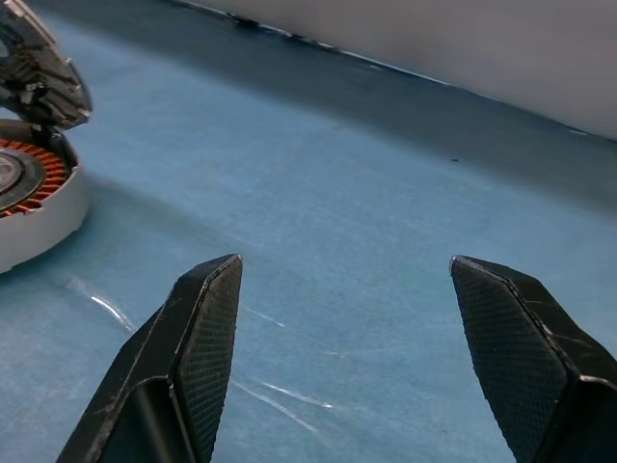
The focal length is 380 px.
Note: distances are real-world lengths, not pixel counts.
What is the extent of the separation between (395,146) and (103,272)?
260mm

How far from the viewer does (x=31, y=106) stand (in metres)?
0.183

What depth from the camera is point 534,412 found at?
0.067 meters

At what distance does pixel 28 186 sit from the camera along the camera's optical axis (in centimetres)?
17.5

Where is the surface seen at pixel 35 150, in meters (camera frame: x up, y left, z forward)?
(0.044, 0.141, 0.197)

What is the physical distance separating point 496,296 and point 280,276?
5.14 inches

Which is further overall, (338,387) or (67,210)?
(67,210)

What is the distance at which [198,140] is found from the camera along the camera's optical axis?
0.294 metres

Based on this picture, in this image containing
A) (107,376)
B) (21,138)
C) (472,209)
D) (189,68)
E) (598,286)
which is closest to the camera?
(107,376)

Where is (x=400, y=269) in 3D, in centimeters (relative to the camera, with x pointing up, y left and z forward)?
(-2.1, -5.5, 22.0)

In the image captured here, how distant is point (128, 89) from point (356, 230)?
0.254 m

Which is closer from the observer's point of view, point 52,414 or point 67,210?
point 52,414

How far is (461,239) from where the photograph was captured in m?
0.252

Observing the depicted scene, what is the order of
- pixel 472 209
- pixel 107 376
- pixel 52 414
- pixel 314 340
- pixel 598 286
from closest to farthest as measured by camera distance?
pixel 107 376 → pixel 52 414 → pixel 314 340 → pixel 598 286 → pixel 472 209

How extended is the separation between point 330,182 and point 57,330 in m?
0.189

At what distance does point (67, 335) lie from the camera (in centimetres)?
15.5

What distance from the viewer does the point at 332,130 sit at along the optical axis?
0.346m

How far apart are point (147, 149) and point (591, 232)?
1.103ft

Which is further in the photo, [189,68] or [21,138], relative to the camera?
[189,68]

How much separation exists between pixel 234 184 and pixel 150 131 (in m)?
0.092

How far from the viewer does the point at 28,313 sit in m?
0.160

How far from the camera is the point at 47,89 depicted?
0.572 ft

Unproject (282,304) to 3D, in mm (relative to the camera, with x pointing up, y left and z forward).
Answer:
(-34, 10, 186)
